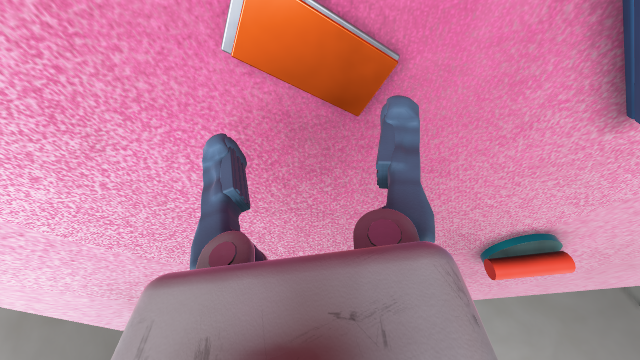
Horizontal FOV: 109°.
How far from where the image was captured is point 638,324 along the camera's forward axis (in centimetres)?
192.3

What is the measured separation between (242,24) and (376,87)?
9.9 centimetres

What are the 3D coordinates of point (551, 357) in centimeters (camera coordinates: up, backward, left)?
(-146.1, -190.7, -190.6)

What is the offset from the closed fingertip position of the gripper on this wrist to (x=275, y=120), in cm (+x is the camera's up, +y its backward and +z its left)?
(2.8, -8.6, 3.3)

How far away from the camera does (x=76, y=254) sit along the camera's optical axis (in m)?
0.390

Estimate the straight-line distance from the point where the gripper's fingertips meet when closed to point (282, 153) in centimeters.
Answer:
12.0

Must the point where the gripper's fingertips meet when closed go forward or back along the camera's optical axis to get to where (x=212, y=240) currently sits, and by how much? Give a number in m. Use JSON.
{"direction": "back", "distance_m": 0.043}

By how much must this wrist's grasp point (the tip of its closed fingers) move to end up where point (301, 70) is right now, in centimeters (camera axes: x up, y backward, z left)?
(5.3, -4.3, 0.7)

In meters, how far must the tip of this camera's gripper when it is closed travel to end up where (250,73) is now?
0.091

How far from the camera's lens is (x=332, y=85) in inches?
6.80

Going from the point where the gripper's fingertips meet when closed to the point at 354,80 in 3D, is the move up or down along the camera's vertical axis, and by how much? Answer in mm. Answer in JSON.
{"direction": "up", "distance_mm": 49}

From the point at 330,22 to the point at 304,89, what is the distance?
47 millimetres

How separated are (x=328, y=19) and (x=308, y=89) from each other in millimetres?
47

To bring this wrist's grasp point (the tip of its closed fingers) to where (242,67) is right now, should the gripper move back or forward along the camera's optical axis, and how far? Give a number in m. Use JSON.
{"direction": "forward", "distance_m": 0.051}

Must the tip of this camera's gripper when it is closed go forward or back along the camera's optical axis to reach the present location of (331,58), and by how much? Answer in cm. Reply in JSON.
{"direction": "forward", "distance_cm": 3.8}

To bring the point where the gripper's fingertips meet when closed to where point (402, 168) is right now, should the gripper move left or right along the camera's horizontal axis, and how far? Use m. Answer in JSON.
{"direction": "right", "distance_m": 0.035}

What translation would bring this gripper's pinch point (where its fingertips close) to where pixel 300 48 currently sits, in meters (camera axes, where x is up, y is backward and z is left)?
(0.062, -0.033, 0.007)

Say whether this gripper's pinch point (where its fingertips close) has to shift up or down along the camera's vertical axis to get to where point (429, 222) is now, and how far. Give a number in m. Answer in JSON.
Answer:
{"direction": "down", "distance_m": 0.037}

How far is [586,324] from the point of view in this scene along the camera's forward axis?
6.527ft

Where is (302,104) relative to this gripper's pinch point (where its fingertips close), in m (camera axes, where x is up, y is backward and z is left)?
(0.039, -0.075, 0.009)
